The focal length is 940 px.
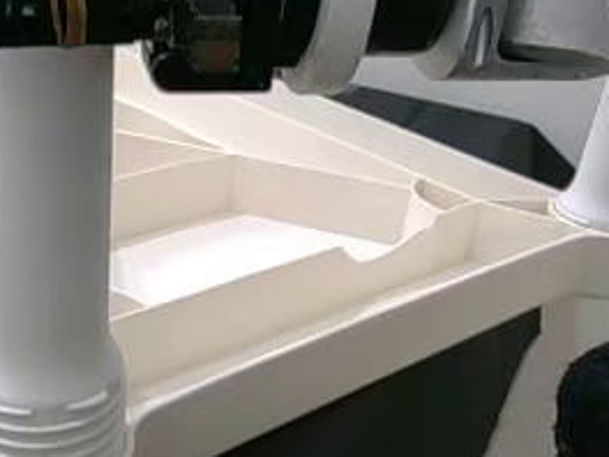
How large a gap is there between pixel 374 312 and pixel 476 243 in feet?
0.431

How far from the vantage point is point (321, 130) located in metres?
0.590

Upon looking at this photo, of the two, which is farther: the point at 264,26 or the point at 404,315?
the point at 404,315

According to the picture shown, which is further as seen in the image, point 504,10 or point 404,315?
point 404,315

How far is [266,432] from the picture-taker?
33.2 centimetres

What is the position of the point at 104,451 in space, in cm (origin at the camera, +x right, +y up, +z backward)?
(-5.5, -6.2, -25.2)

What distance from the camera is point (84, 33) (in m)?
0.199

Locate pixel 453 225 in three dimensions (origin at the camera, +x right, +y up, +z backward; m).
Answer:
(0.071, 0.001, -0.454)

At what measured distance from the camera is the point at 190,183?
478mm

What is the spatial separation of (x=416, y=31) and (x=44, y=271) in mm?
108

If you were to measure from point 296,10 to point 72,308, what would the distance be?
0.091 meters

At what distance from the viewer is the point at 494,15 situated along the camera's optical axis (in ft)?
0.781

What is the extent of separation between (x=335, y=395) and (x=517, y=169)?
0.361 metres

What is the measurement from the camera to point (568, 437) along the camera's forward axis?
10.1 cm

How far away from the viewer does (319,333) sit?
13.23 inches

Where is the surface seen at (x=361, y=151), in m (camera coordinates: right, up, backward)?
(0.033, 0.045, -0.562)

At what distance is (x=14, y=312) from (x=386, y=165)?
33.7 centimetres

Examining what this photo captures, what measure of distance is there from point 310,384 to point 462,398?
0.355 ft

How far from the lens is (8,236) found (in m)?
0.223

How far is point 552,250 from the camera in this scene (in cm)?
45.0
